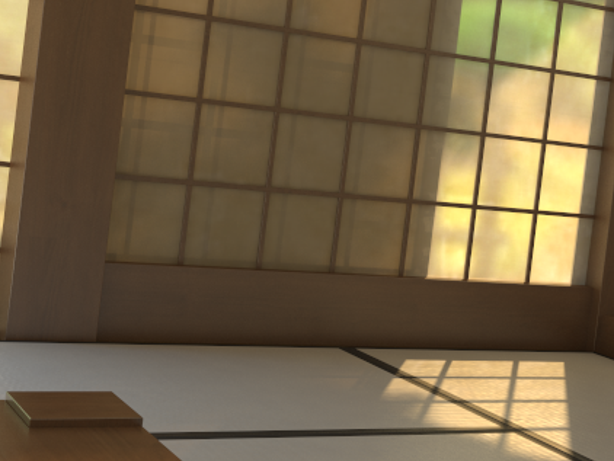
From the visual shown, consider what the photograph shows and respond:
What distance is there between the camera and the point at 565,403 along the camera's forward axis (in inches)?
142

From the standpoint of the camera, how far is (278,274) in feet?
13.3

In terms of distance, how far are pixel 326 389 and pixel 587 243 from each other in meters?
1.52

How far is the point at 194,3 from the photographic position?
153 inches

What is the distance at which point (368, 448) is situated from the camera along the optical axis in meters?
2.90

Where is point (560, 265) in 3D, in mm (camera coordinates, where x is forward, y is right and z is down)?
(4565, 906, 127)

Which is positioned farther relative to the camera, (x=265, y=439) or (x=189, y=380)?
(x=189, y=380)

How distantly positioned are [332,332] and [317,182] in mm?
482

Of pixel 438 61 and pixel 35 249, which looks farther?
pixel 438 61

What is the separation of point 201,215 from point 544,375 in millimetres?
1166

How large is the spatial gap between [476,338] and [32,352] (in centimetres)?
155

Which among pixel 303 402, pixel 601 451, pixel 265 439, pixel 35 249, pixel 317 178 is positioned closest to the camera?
pixel 265 439

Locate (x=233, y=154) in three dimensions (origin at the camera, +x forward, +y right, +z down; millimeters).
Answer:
(3999, -223, -233)

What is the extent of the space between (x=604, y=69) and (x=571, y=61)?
151 millimetres

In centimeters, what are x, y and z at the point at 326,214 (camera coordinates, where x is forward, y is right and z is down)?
(416, 6, -5)

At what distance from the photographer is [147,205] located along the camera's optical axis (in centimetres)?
391

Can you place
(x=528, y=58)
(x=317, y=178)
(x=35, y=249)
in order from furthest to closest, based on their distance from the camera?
(x=528, y=58)
(x=317, y=178)
(x=35, y=249)

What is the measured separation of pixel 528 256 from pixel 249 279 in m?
1.07

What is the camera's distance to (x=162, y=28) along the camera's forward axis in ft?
12.6

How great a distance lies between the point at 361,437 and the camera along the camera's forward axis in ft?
9.83

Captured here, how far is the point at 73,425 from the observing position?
4.98 feet

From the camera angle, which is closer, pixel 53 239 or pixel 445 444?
pixel 445 444

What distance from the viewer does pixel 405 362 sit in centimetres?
396
